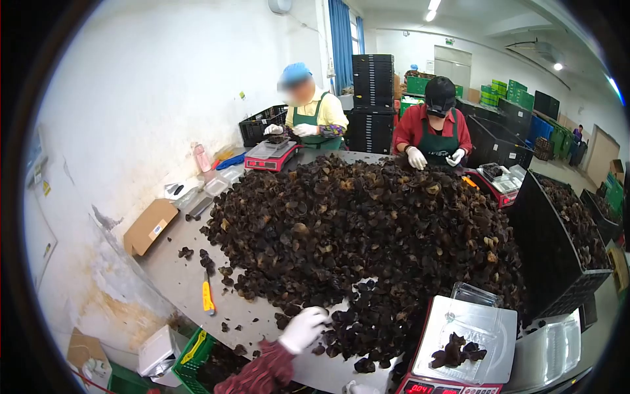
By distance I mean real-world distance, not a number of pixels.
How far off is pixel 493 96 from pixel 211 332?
712.5cm

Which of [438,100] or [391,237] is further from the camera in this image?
[438,100]

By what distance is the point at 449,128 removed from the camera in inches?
40.28

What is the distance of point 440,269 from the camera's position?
0.533m

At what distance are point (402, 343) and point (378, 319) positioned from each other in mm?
102

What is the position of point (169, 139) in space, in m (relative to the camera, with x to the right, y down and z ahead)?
(-1.221, -0.507, 1.069)

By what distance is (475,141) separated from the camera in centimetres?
131.4

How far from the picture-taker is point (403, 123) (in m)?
1.135

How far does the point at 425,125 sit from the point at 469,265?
2.896 feet

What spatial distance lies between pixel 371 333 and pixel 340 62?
4570mm

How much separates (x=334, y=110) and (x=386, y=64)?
1835mm

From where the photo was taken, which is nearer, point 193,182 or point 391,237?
point 391,237

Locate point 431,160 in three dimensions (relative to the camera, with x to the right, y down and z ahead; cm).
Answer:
(62.8, -29.8, 115.1)

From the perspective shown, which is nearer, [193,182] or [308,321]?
[308,321]

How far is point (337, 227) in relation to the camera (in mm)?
656

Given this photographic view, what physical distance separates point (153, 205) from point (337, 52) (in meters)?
4.193

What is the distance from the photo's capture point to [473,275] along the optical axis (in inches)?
19.16

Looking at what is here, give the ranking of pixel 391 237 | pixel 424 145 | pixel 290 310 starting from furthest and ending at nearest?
1. pixel 424 145
2. pixel 391 237
3. pixel 290 310

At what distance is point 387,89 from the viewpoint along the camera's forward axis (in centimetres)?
256.2

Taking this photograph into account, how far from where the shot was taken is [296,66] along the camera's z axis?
3.589 ft

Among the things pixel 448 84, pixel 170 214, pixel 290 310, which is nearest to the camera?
pixel 290 310

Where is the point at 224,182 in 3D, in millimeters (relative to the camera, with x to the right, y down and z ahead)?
(-678, -157, 1129)

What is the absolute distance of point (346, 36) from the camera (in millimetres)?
3265
